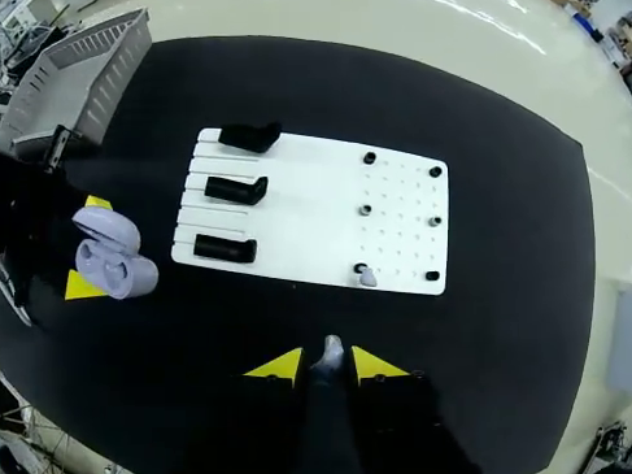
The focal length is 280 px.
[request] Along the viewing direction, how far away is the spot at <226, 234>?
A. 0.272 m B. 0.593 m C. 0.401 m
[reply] A.
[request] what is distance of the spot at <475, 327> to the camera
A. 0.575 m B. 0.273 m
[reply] B.
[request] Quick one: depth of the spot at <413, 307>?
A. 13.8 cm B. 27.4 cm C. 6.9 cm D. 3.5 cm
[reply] B.
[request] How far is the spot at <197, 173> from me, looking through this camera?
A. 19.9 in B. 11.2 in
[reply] B.
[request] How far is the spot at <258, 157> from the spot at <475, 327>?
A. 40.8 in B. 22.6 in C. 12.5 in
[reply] C.
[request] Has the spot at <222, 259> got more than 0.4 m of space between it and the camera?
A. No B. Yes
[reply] A.
